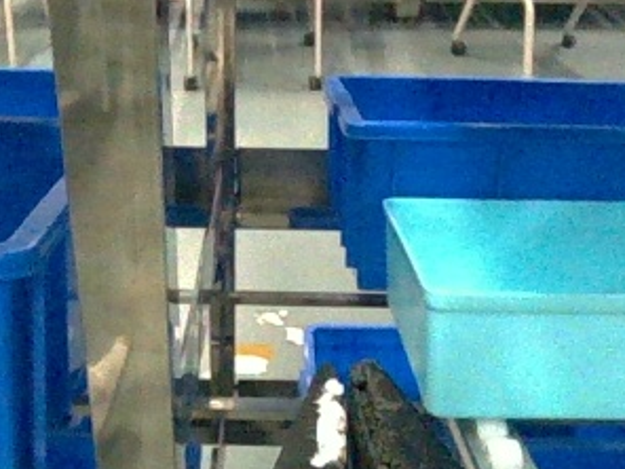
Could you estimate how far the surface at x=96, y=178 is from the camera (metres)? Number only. 0.331
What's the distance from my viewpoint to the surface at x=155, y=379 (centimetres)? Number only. 37.5
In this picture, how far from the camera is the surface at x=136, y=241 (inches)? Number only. 13.5
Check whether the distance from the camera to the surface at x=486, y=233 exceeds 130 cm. no
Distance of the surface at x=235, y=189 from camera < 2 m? yes
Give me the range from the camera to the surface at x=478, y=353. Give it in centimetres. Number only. 60.6
